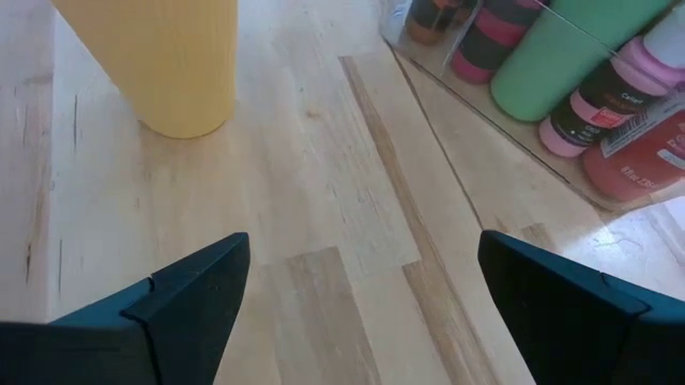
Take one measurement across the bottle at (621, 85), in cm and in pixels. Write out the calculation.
Physical size ≈ 3.3 cm
Edges: (605, 62), (638, 110)
Size in pixels = √((638 - 605)² + (110 - 62)²) = 58 px
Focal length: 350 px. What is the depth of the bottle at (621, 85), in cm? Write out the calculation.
Depth = focal length × physical size / size in pixels = 350 × 3.3 / 58 = 19.9 cm
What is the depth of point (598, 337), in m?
0.066
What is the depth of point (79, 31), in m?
0.132
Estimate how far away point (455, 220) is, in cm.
20.8
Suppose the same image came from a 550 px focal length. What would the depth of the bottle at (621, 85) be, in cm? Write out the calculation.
Depth = focal length × physical size / size in pixels = 550 × 3.3 / 58 = 31.3 cm
